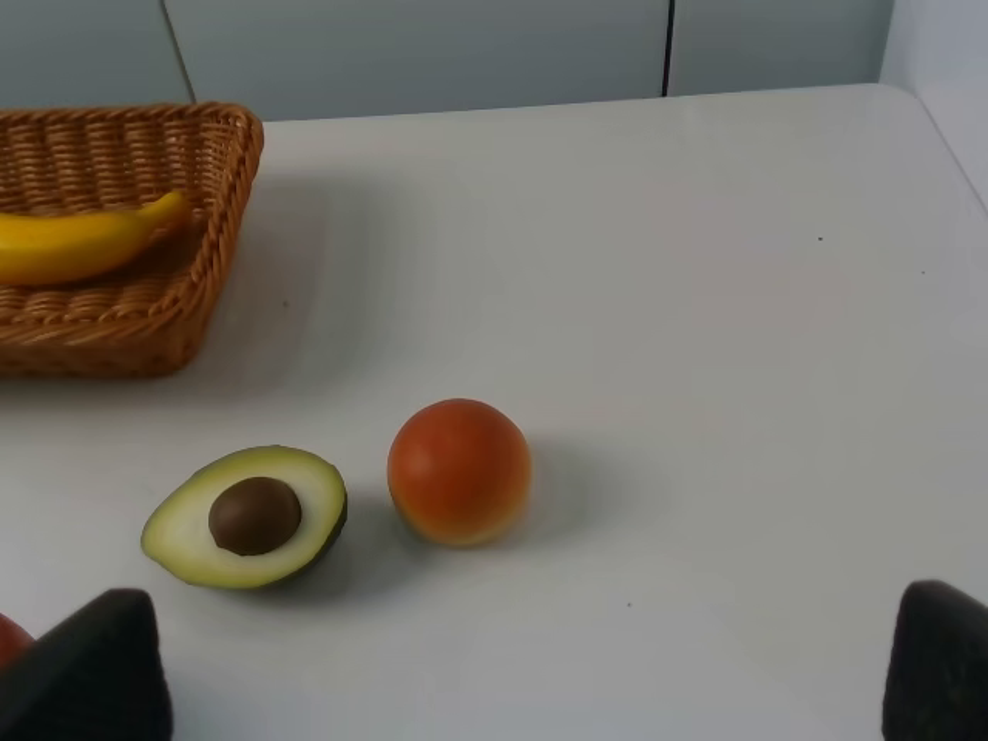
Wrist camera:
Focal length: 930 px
| the halved avocado width estimate (m) | 0.084 |
| required jaw opening for the orange-red round fruit at pixel column 457, row 459 (m) | 0.064 |
